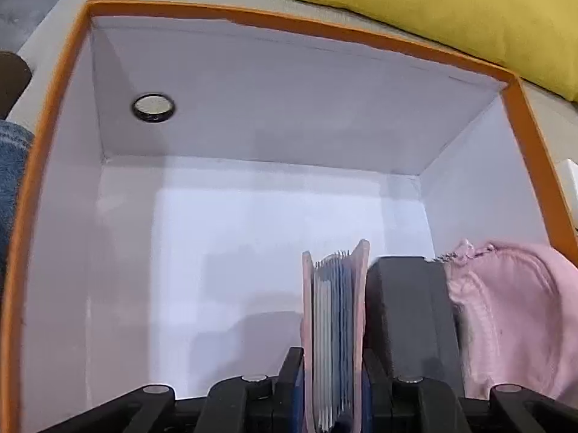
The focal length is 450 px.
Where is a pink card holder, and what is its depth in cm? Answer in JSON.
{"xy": [335, 331], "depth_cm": 14.8}
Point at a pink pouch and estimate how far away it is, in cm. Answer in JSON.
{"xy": [520, 308], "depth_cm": 19.0}
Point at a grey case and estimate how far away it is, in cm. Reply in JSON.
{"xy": [415, 320], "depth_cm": 19.4}
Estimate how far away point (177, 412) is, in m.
0.092
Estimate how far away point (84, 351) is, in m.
0.196
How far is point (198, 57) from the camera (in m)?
0.187
